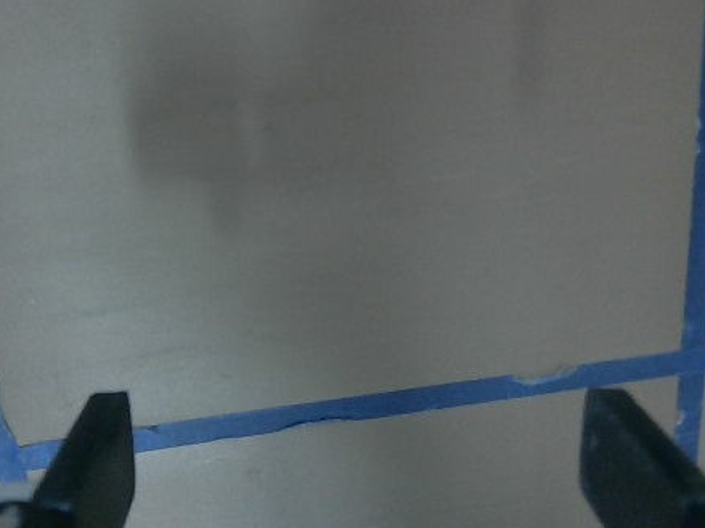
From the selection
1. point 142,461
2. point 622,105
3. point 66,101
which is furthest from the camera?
point 142,461

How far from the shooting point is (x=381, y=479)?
27.4 cm

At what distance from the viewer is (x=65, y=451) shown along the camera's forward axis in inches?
4.64

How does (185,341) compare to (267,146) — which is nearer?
(267,146)

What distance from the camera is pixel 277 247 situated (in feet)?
0.775

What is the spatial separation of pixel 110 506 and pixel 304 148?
12.7 centimetres

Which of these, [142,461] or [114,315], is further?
[142,461]

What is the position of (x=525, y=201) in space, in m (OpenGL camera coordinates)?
(0.055, 0.020, -0.242)

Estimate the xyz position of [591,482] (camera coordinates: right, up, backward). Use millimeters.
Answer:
(44, -41, -146)

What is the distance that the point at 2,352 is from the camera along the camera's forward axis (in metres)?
0.237

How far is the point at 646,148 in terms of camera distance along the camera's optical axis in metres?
0.240

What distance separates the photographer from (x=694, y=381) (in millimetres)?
276

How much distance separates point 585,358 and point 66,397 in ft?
0.578

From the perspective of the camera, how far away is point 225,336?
0.246m

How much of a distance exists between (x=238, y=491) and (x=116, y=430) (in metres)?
0.148

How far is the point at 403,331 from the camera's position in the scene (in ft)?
0.831

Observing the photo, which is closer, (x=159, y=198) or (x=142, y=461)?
(x=159, y=198)

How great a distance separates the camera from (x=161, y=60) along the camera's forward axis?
0.689ft

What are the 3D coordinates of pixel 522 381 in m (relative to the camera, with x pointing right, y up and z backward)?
(0.059, -0.040, -0.267)

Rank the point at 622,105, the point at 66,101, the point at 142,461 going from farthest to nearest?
the point at 142,461 > the point at 622,105 > the point at 66,101

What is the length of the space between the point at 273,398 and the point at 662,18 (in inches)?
6.71

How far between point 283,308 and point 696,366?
0.147m

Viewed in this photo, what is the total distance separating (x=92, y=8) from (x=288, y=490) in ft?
0.570
